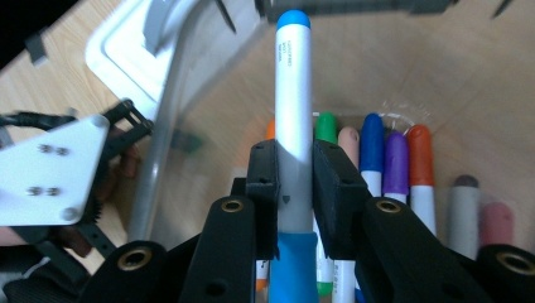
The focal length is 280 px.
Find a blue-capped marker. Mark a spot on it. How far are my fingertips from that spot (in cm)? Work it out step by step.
Where the fingertips would meet: at (288, 167), depth ≈ 11.2 cm
Blue-capped marker: at (372, 139), depth ≈ 20.4 cm
Forward = object depth - fingertip depth = 20.4 - 11.2 = 9.2 cm
Right of the fingertips ≈ 7.0 cm
Down from the fingertips ≈ -1.5 cm
Total distance = sqrt(forward^2 + right^2 + down^2) = sqrt(9.2^2 + 7.0^2 + (-1.5)^2) = 11.7 cm
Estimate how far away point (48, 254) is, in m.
0.172
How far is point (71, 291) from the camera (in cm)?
18.1
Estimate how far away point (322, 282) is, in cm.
18.6
